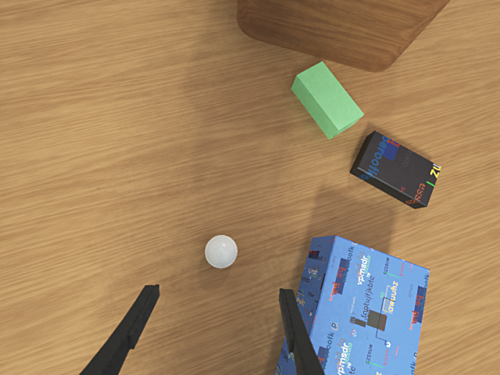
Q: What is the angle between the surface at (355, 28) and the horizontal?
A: Approx. 90 deg
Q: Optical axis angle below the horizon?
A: Approx. 76 deg
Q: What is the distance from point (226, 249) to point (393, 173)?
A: Approx. 17 centimetres
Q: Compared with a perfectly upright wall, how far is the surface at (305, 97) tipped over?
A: Approx. 0 deg
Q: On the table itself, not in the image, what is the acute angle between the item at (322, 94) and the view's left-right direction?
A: Approx. 56 deg
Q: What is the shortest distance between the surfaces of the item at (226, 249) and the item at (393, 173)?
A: Approx. 13 centimetres
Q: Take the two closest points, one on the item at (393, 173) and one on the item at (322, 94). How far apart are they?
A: Approx. 2 centimetres
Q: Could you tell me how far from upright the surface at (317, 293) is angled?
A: Approx. 1 deg
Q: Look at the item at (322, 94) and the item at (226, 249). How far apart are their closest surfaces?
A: Approx. 14 centimetres
